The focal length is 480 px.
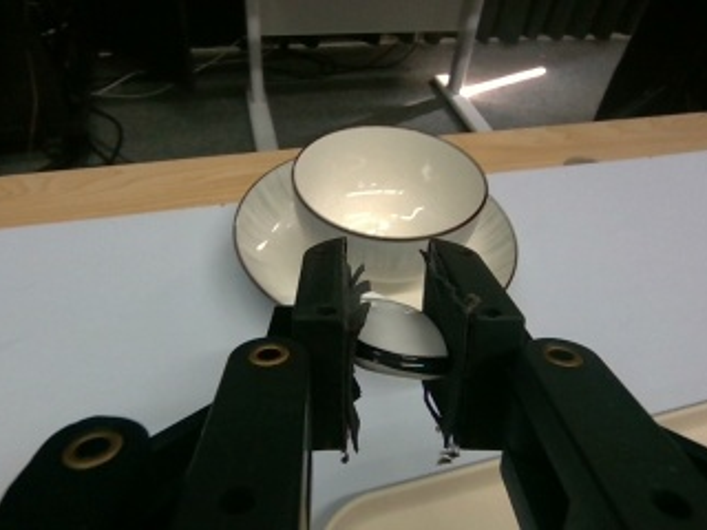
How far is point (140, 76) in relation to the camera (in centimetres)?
183.7

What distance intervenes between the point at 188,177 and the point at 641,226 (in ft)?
1.240

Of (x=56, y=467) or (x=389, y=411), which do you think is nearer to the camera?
(x=56, y=467)

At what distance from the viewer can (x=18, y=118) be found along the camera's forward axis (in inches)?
47.96

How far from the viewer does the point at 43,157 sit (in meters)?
1.391

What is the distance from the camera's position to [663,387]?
0.281 m

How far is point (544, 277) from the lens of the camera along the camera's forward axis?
13.26 inches

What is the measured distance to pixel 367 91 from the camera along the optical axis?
1.878m

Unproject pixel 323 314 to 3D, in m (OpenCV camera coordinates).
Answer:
(-0.005, 0.008, 0.081)

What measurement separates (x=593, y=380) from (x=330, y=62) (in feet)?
7.045

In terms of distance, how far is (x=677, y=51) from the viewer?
4.132 ft

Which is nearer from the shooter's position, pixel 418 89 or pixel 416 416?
pixel 416 416

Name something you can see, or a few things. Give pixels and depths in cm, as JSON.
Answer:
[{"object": "spoon", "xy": [401, 341], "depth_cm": 9.4}]

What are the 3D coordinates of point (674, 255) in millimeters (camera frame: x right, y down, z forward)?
(242, -7, 364)

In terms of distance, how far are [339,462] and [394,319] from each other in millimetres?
162

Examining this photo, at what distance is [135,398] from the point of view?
250mm

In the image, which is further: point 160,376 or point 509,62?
point 509,62

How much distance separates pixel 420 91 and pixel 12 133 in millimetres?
1391
